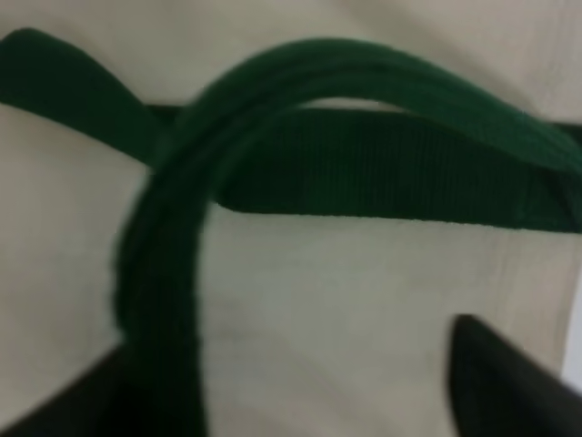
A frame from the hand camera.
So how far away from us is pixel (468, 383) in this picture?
4.3 in.
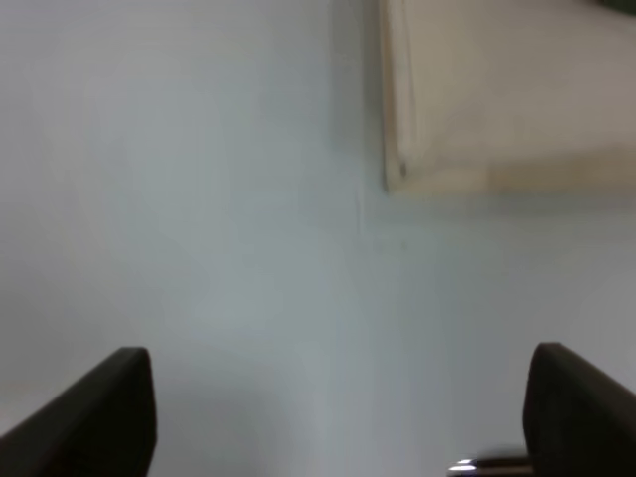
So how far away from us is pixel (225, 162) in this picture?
14.5 in.
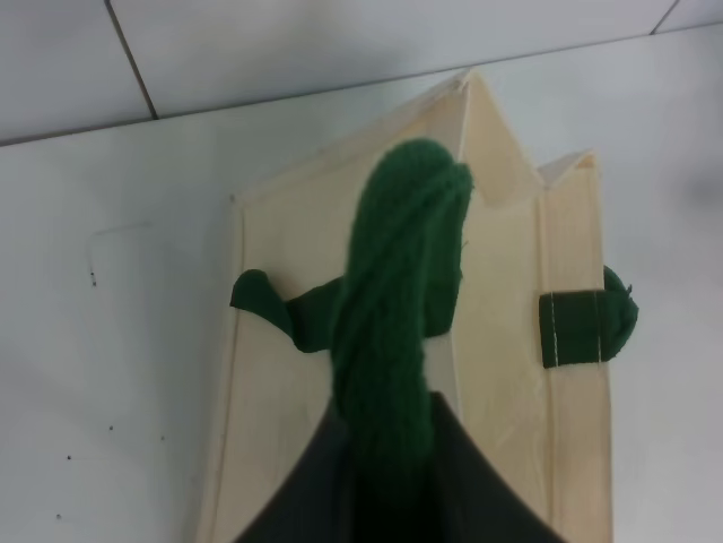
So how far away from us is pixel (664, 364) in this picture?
19.6 in.
